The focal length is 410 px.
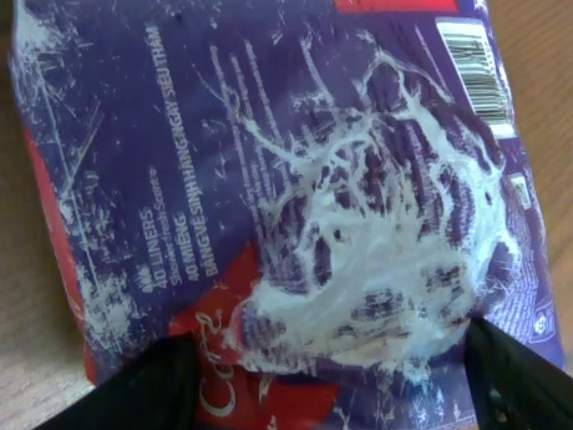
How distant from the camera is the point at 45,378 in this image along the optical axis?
0.122m

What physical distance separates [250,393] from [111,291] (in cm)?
3.4

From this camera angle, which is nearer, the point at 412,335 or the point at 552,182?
the point at 412,335

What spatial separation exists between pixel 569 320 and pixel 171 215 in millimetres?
204

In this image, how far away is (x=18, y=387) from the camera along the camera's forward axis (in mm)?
120

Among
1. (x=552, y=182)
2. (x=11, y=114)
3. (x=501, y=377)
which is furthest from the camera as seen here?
(x=552, y=182)

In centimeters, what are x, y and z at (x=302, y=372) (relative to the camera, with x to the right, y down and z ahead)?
(0.3, 3.1, 8.1)

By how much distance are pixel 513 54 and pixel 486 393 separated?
16.3 cm

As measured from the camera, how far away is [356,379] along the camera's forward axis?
81 millimetres

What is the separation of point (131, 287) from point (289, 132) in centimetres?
4.3

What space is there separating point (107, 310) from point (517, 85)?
0.625 ft

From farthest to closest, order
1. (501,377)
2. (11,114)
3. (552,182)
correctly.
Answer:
(552,182)
(11,114)
(501,377)

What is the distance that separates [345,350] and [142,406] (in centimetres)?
3.8

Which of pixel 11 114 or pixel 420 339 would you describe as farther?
pixel 11 114

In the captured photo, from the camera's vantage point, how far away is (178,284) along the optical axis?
8.0 cm

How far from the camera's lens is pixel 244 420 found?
81 millimetres

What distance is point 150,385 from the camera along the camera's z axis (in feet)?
0.242

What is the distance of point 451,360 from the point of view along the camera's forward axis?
0.280ft

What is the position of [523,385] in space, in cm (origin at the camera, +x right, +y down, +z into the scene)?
(4.0, 2.9, 6.5)

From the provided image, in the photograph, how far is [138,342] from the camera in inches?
3.20

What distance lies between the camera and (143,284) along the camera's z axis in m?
0.080

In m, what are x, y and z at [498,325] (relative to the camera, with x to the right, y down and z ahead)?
(0.047, 0.025, 0.086)

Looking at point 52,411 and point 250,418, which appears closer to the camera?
point 250,418
